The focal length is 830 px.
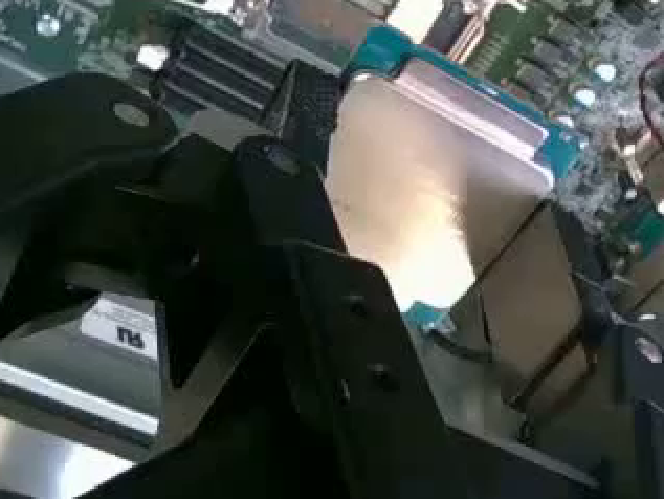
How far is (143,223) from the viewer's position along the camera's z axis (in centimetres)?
10.2

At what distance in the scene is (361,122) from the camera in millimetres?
139

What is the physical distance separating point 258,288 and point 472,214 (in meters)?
0.064

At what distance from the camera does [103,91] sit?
105 mm

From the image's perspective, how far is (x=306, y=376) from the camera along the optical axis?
0.255 ft

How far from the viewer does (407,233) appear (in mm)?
143

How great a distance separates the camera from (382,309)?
0.087 metres

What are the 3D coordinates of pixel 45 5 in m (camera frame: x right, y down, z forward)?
(-0.107, -0.092, 0.315)

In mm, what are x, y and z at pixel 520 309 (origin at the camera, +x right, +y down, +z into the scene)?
(31, 10, 134)

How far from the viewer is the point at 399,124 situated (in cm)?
14.0

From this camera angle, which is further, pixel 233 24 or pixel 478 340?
pixel 478 340

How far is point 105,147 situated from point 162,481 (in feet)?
0.137

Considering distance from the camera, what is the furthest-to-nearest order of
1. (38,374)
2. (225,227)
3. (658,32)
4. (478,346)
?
1. (478,346)
2. (658,32)
3. (38,374)
4. (225,227)

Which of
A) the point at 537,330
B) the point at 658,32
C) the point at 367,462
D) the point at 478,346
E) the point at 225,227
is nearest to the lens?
the point at 367,462

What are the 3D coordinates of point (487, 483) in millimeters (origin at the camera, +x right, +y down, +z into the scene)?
(16, 23, 83)

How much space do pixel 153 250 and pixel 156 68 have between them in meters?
0.219

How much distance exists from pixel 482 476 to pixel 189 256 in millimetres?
46

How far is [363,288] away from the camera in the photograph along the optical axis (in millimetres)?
88

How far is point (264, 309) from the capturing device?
0.086 meters

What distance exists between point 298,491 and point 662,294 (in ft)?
0.969

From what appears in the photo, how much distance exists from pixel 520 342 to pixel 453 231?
24mm

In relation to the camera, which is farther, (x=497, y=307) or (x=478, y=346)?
(x=478, y=346)

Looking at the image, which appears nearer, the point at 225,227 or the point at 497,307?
the point at 225,227
